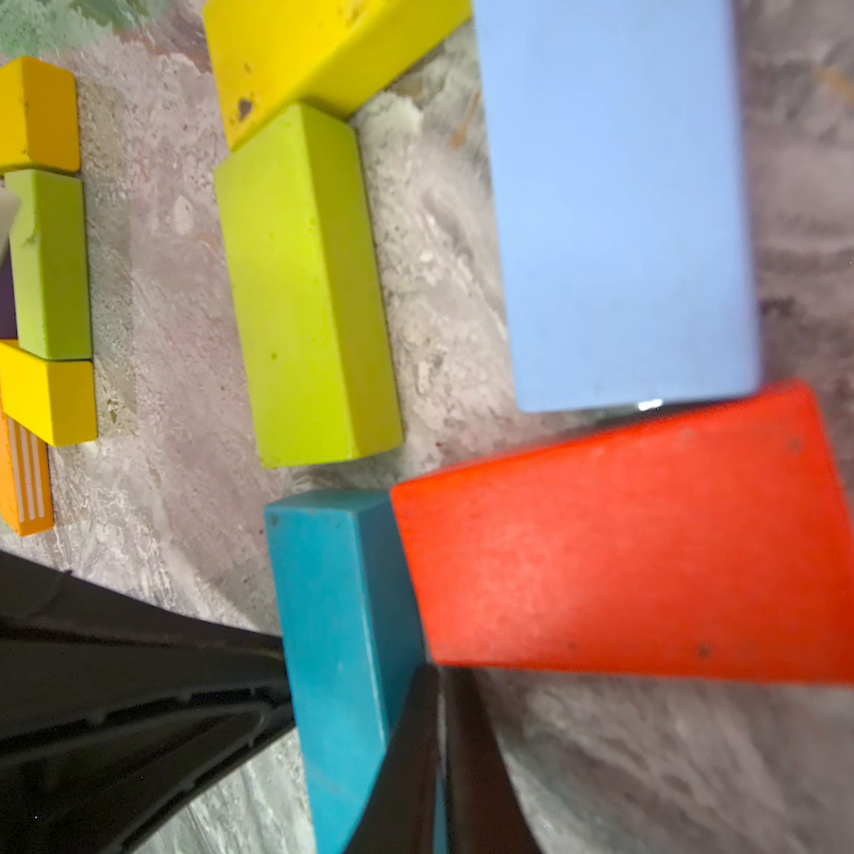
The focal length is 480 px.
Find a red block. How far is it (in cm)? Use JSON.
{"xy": [652, 546], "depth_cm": 5.8}
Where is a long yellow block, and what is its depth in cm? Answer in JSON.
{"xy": [49, 389], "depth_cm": 17.7}
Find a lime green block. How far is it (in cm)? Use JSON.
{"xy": [291, 185], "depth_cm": 8.8}
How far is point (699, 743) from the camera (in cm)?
7.2
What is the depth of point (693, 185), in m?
0.051
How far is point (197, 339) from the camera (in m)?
0.141
